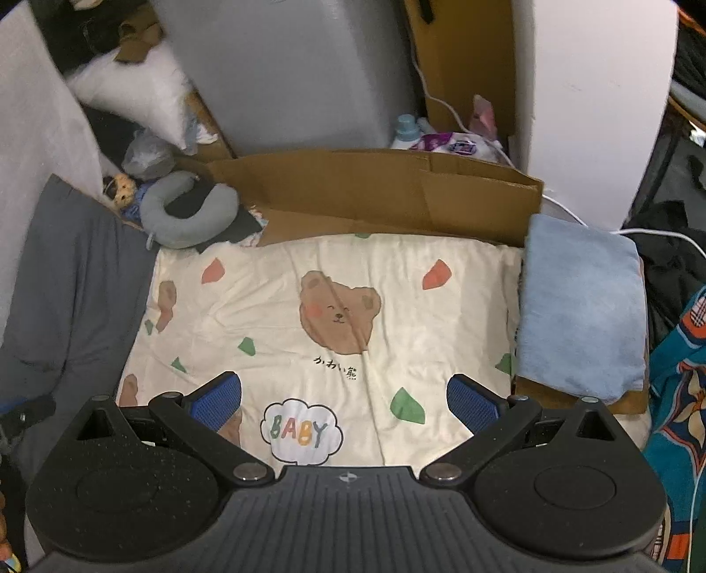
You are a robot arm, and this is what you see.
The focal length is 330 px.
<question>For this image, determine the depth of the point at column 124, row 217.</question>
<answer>Around 0.852m</answer>
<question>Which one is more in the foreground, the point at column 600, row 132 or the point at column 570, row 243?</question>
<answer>The point at column 600, row 132</answer>
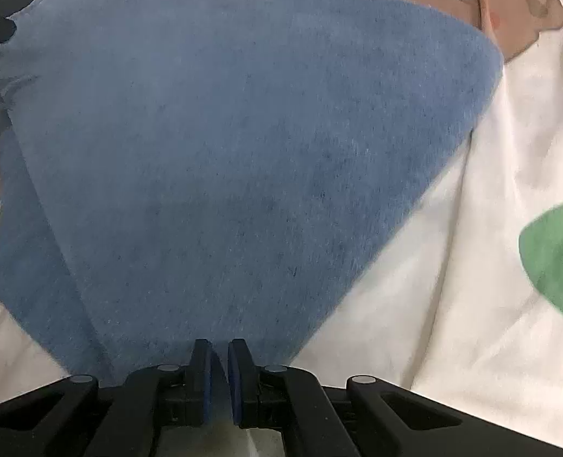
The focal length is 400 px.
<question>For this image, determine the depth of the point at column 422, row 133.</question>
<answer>Around 0.216m</answer>
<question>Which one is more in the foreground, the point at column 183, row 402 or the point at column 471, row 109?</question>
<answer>The point at column 183, row 402</answer>
